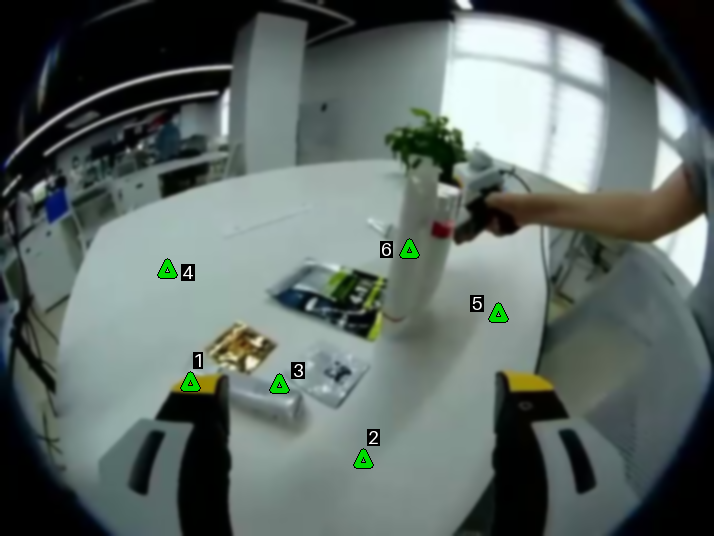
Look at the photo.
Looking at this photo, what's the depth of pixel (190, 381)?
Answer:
7.7 cm
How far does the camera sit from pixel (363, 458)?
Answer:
15.0 cm
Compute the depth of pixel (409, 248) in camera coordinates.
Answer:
20.0 cm
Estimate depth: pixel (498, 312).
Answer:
31.6 cm
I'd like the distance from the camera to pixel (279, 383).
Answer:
20.4 cm
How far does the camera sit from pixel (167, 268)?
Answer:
32.9 cm
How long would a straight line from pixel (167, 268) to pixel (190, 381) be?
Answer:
38.2 cm
